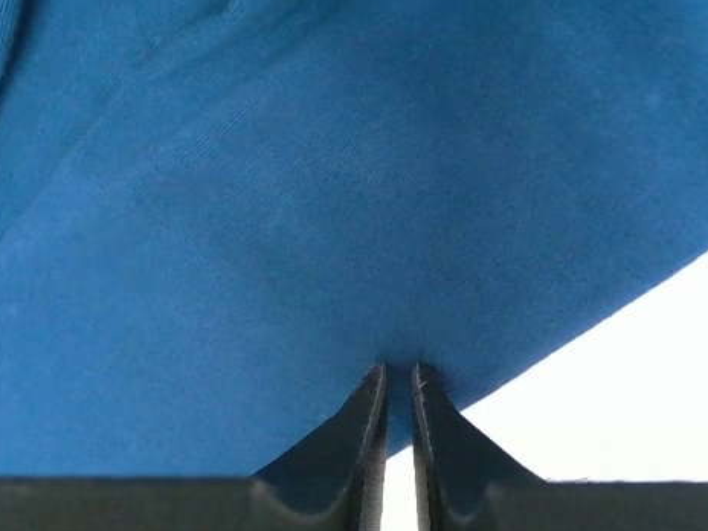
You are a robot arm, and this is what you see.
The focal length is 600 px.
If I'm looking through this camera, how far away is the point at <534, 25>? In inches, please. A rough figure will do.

5

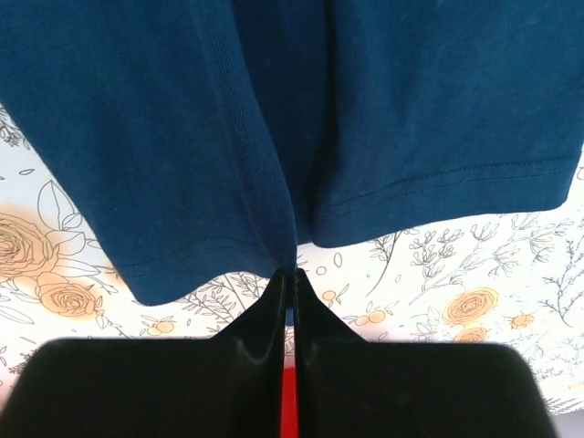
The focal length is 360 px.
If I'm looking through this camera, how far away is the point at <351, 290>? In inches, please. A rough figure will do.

8

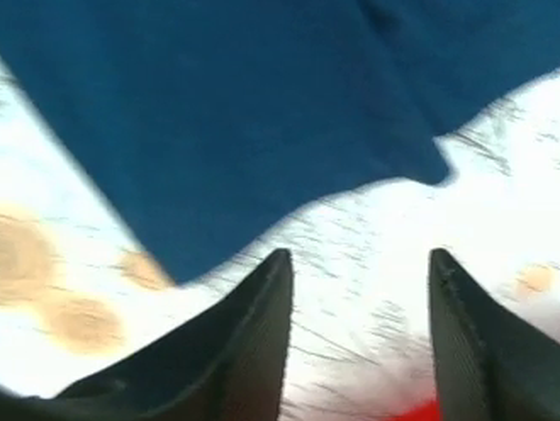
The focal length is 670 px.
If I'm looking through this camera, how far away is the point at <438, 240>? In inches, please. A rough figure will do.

10

